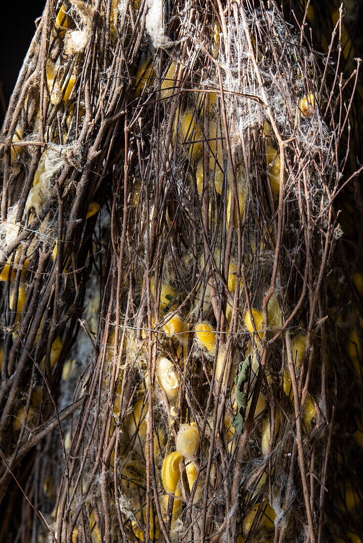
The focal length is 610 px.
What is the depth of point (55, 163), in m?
0.469
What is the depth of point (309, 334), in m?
0.437
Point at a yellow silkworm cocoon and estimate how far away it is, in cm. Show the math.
Position in the image: (190, 134)
Edge pixels: (186, 112), (195, 157)
Span in the image = √((195 − 186)² + (157 − 112)²) = 46 px
Real span ≈ 3.6 cm
Depth = focal length × real span / span in the image = 610 × 3.6 / 46 = 47.7 cm
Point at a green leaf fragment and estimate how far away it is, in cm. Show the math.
Position in the image: (241, 394)
Edge pixels: (237, 433), (249, 354)
Span in the image = √((249 − 237)² + (433 − 354)²) = 80 px
Real span ≈ 5.5 cm
Depth = focal length × real span / span in the image = 610 × 5.5 / 80 = 41.9 cm
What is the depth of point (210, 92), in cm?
45.4
